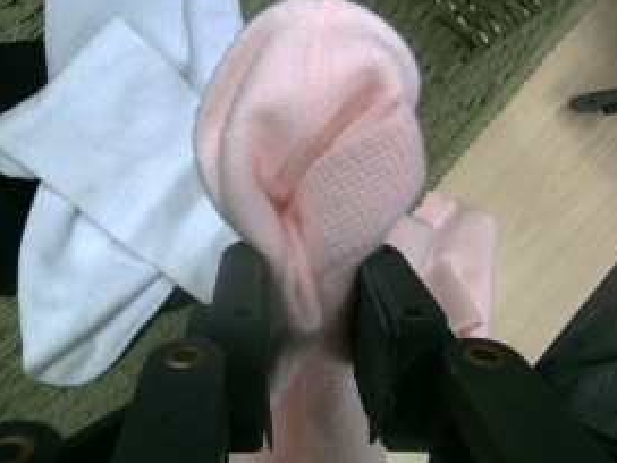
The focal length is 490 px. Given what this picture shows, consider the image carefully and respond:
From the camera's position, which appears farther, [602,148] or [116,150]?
[602,148]

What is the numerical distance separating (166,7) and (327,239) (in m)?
0.211

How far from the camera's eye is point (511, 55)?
8.94 inches

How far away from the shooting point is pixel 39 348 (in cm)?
20.2

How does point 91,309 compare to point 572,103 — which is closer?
point 91,309

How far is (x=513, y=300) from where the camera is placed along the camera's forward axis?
331 millimetres

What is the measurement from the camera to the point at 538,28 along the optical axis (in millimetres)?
227

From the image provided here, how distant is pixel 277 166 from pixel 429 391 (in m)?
0.044

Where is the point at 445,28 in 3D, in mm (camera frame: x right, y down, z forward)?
(84, -125, 317)

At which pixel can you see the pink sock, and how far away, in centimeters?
[314,169], 8.3 centimeters

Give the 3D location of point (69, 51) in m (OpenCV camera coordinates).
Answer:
(-0.116, -0.088, 0.231)

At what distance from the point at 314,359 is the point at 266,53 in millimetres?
56

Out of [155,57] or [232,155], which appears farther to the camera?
[155,57]

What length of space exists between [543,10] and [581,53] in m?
0.124

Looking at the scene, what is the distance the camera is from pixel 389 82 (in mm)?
82

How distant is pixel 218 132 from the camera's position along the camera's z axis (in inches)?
3.33

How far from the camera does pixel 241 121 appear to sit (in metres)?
0.081

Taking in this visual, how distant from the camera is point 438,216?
1.031ft
